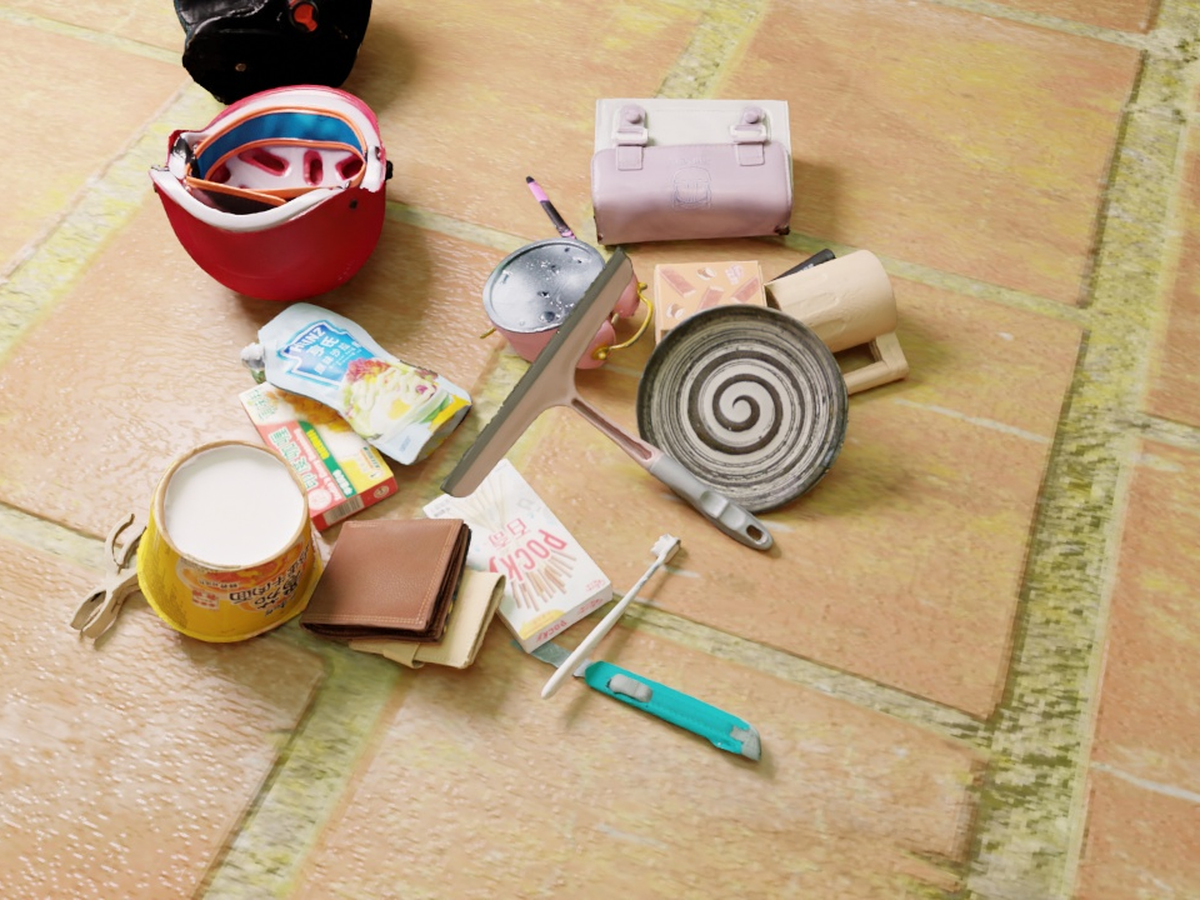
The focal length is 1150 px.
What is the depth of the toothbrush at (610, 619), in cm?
90.7
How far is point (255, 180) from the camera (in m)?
1.016
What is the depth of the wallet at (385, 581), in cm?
89.5
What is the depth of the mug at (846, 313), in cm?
104.6
